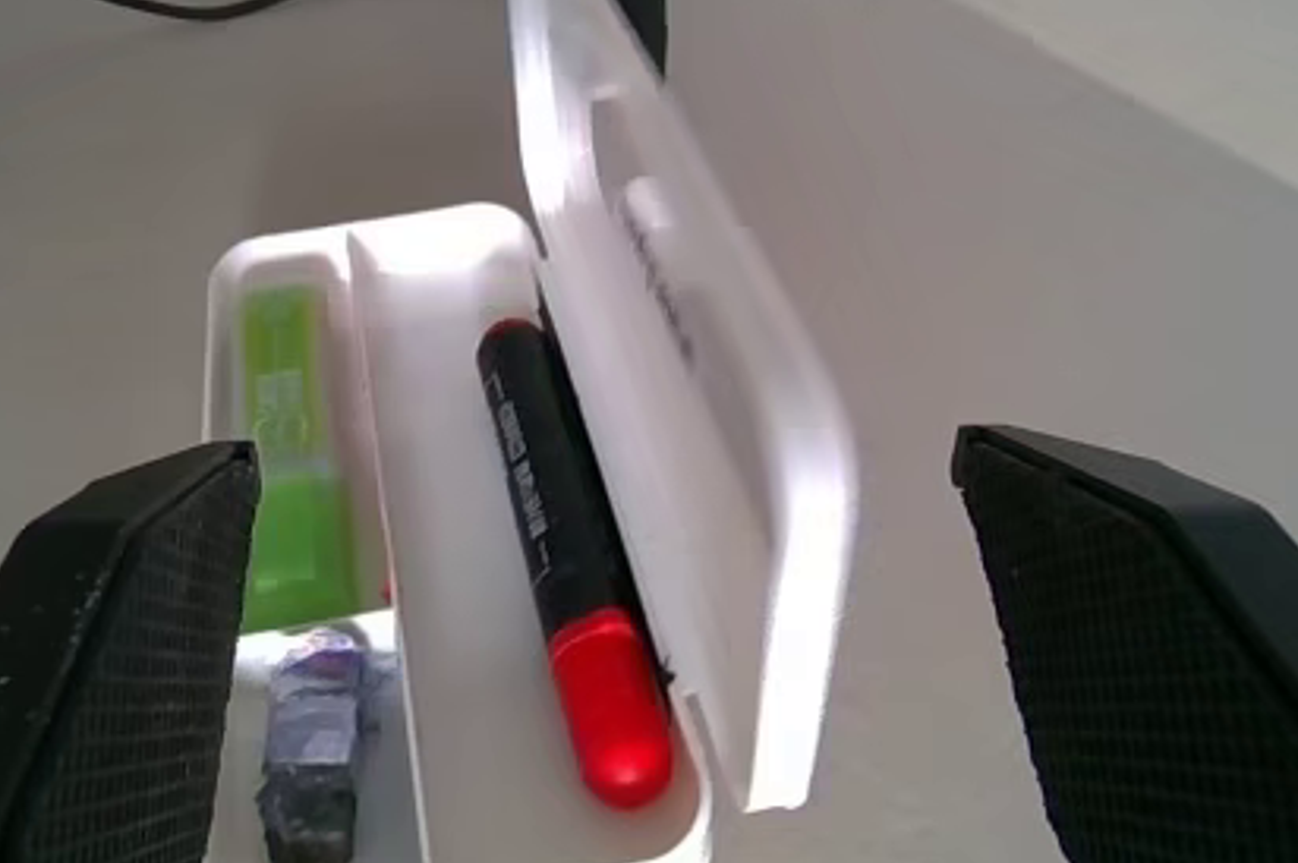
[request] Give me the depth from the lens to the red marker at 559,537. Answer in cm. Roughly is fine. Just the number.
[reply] 25
